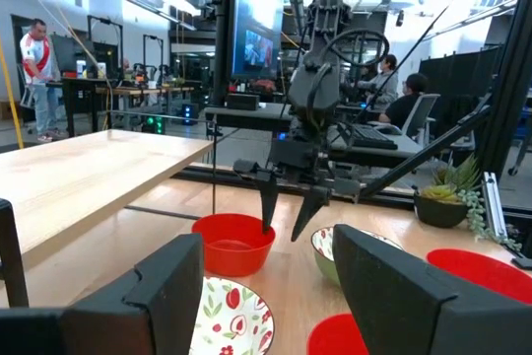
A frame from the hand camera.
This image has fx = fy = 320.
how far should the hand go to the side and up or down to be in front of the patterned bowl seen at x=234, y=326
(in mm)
left 12; down 183

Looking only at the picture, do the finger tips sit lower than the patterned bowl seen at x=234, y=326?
no

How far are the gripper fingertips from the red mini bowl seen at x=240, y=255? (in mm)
303

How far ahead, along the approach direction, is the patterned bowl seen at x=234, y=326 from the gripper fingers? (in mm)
145

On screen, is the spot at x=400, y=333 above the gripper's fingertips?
no

